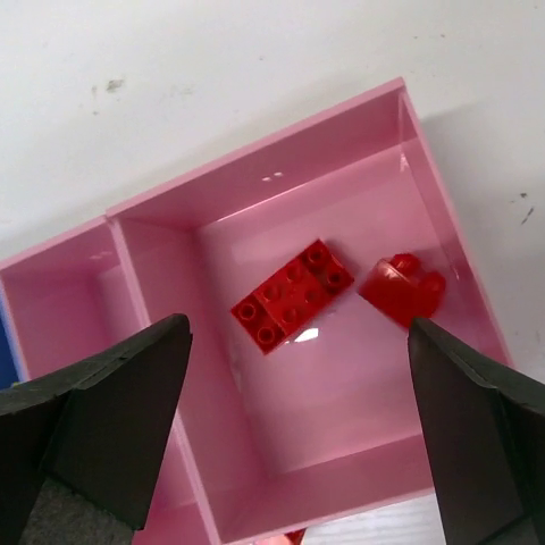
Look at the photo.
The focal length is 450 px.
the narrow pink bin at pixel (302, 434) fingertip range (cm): 13.6
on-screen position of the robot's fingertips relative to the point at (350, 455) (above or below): above
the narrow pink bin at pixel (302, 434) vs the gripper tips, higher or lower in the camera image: lower
